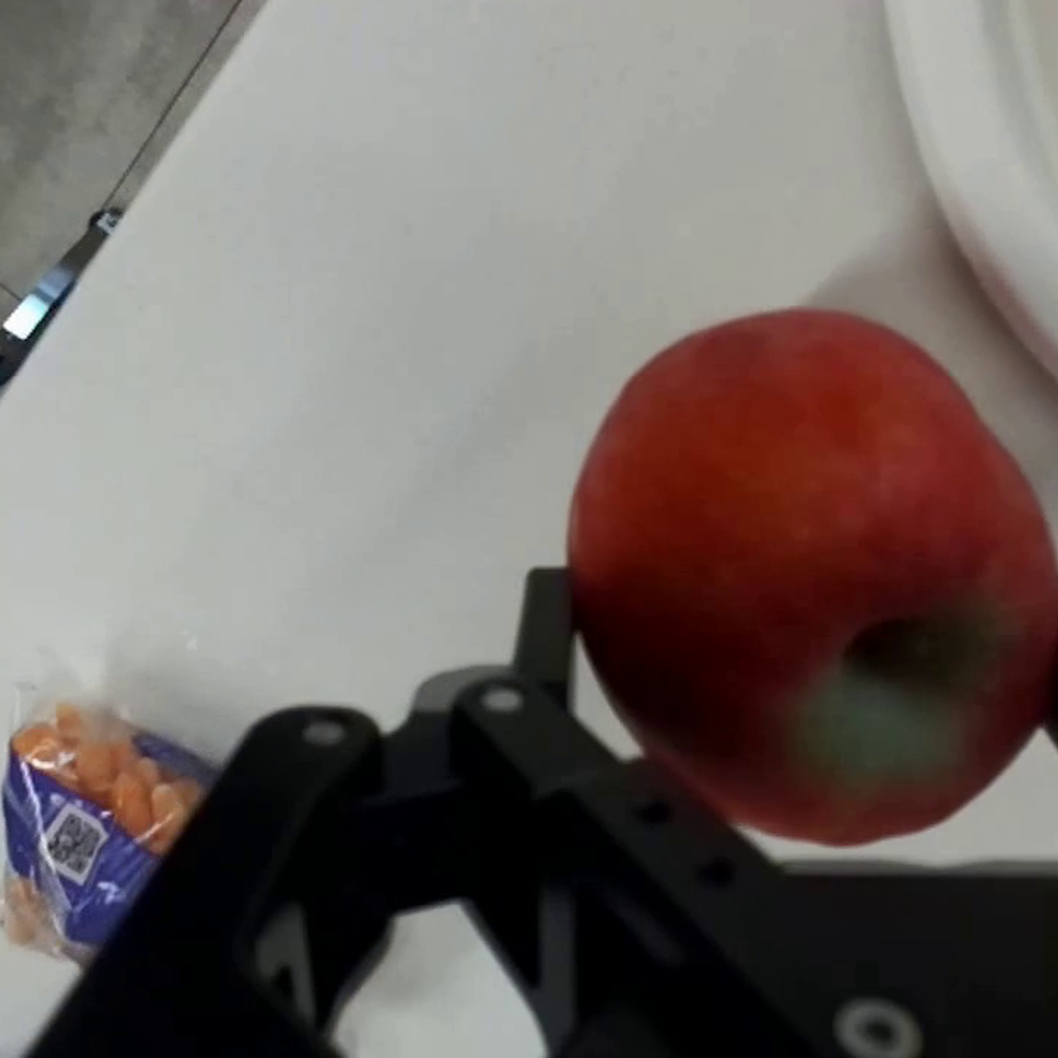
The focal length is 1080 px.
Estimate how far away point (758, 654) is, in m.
0.125
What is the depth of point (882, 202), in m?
0.179
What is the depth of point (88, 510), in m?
0.228
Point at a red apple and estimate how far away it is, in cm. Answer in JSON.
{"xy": [795, 516], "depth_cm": 12.2}
